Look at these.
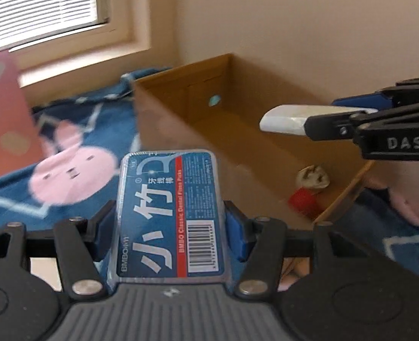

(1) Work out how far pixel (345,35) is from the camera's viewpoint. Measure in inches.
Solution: 14.6
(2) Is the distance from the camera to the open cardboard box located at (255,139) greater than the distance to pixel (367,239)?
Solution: Yes
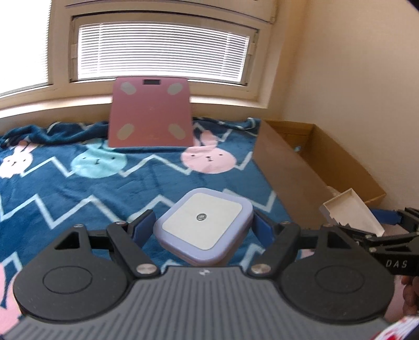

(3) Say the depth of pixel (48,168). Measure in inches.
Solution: 15.5
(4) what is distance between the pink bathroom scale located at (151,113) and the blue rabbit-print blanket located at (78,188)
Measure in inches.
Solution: 12.3
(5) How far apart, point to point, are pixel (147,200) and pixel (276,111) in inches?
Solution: 24.8
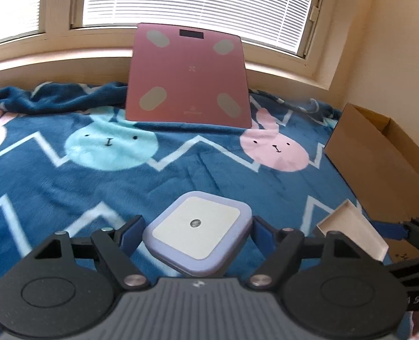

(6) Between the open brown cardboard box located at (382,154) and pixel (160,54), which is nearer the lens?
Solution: open brown cardboard box located at (382,154)
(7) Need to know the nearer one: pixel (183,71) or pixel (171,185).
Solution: pixel (171,185)
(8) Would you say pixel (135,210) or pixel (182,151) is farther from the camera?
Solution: pixel (182,151)
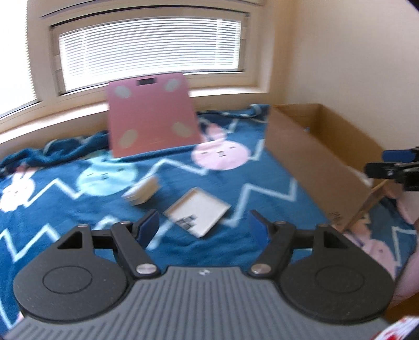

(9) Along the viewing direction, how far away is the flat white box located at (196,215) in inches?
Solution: 14.0
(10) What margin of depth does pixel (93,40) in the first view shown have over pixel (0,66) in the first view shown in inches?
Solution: 6.8
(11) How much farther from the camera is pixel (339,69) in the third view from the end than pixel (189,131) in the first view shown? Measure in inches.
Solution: 4.8
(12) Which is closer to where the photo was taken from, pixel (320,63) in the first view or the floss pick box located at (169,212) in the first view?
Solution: floss pick box located at (169,212) in the first view
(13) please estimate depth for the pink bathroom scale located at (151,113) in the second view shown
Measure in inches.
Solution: 22.5
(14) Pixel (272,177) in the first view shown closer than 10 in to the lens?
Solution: No
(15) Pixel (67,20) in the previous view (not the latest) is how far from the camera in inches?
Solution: 13.6
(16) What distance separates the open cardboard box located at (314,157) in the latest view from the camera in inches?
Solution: 14.1
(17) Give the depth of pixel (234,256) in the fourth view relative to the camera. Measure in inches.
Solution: 11.4
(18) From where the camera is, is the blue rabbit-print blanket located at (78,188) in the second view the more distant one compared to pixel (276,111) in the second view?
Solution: No
